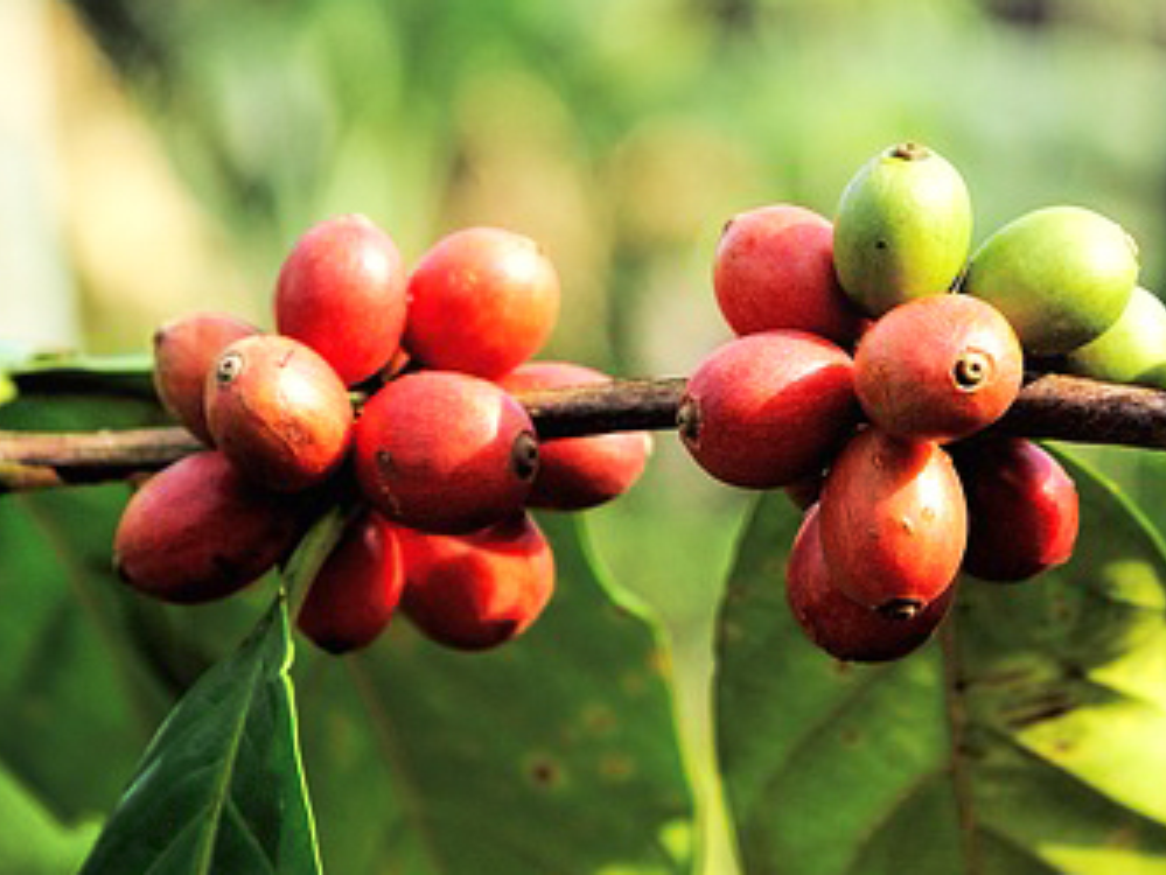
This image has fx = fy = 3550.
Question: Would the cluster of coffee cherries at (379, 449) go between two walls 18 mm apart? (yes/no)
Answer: no

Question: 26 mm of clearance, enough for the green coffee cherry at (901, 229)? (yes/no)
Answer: yes

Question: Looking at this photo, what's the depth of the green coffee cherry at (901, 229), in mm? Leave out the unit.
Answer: 295

